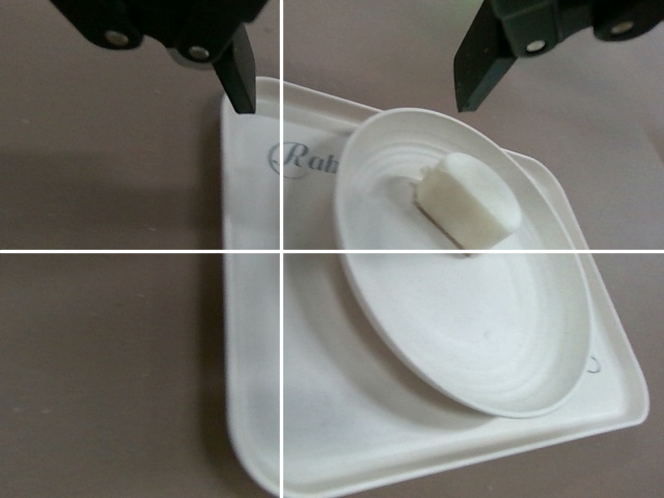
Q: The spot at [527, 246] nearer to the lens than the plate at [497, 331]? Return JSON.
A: {"result": false}
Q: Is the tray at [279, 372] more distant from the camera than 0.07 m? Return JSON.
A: {"result": true}
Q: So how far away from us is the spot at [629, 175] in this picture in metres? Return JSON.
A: {"result_m": 0.483}
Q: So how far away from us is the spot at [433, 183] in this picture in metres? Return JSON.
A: {"result_m": 0.256}
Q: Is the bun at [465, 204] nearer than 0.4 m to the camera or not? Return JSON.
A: {"result": true}
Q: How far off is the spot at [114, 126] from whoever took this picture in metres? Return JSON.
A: {"result_m": 0.195}
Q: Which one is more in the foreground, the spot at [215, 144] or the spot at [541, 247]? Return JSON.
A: {"result": "spot at [215, 144]"}
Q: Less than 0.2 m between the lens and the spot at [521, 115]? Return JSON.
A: {"result": false}
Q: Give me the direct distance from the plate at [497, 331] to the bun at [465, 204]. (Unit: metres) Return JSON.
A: {"result_m": 0.083}
